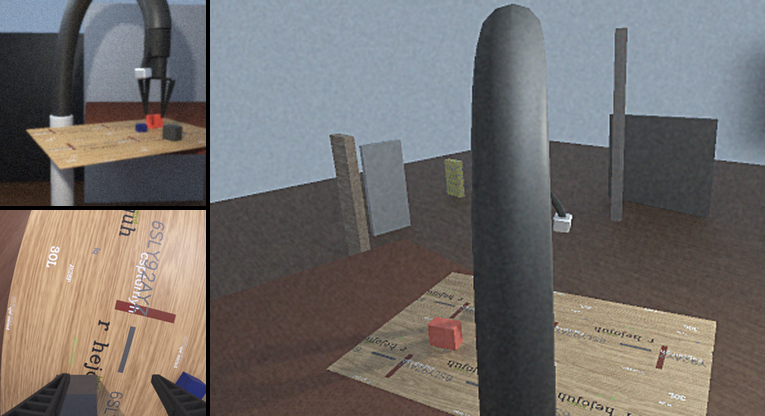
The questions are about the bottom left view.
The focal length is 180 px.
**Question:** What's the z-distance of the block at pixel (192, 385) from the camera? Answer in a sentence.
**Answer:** The estimated depth of the block at pixel (192, 385) from the camera is 6 in.

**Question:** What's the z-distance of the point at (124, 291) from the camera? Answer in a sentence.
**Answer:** The estimated depth of the point at (124, 291) from the camera is 7 in.

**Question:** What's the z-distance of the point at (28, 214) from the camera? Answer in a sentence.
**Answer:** The estimated depth of the point at (28, 214) from the camera is 31 in.

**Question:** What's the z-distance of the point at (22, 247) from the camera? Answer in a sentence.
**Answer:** The estimated depth of the point at (22, 247) from the camera is 7 in.

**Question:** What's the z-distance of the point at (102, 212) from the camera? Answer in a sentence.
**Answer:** The estimated depth of the point at (102, 212) from the camera is 7 in.

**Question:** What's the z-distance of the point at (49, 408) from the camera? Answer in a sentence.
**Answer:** The estimated depth of the point at (49, 408) from the camera is 3 in.

